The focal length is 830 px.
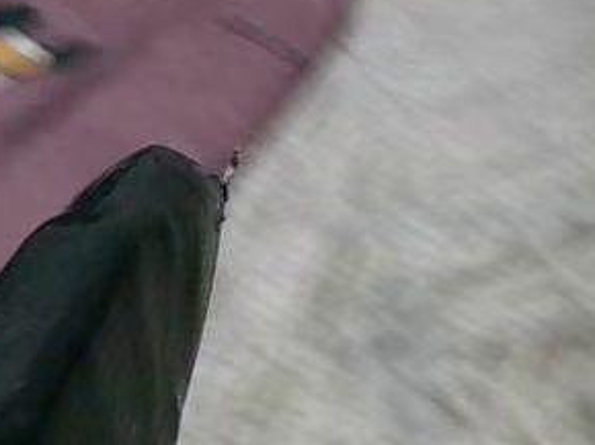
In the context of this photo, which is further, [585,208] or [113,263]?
[585,208]

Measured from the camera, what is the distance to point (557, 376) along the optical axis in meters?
0.512

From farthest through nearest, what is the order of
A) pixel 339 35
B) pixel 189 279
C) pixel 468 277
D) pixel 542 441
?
pixel 339 35, pixel 468 277, pixel 542 441, pixel 189 279

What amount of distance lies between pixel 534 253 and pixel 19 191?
0.362 meters

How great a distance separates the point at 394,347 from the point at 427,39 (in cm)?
37.8

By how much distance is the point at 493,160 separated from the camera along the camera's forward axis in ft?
2.186

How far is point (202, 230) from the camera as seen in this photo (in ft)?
0.329

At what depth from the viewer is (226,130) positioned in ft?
2.225

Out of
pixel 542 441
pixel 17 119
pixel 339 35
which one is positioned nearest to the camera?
pixel 542 441

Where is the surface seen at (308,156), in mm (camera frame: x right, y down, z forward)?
(10, -53, 681)

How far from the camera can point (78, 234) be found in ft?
0.258

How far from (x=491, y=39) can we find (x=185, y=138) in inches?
12.93

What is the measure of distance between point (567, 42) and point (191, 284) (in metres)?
0.773

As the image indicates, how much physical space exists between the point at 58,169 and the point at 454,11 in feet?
1.410

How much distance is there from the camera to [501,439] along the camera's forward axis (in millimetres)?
483

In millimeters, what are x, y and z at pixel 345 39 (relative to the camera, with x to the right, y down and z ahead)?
(47, -177, 810)

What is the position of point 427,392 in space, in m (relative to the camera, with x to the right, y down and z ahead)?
(0.079, 0.103, 0.510)

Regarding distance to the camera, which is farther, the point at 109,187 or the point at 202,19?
the point at 202,19

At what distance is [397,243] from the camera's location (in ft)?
1.979

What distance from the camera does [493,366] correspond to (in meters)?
0.520

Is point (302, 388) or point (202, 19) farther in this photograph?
point (202, 19)

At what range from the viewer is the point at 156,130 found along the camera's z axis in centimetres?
66.6

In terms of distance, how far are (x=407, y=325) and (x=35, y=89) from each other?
37.7cm
